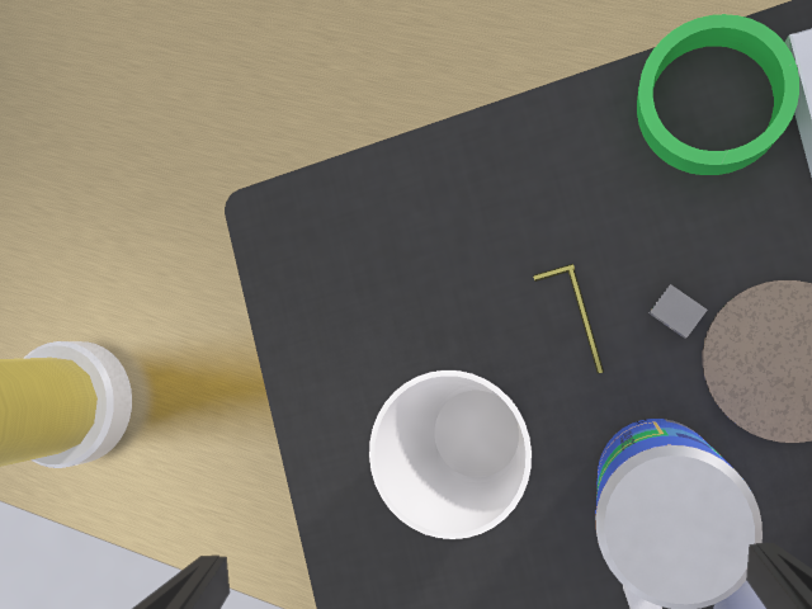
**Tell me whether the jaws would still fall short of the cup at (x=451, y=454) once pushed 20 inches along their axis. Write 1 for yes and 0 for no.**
0

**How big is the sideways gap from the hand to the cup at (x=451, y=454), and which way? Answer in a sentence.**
Seen from the wrist camera, the cup at (x=451, y=454) is offset from the fingertips by 0.8 inches left.

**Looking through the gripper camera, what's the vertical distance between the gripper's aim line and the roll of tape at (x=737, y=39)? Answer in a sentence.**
Looking through the wrist camera, the vertical separation between the gripper's forward line and the roll of tape at (x=737, y=39) is 6.5 inches up.

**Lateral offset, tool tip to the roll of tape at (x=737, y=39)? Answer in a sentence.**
Centering the tool tip on the roll of tape at (x=737, y=39) calls for a sideways translation of 6.3 inches right.

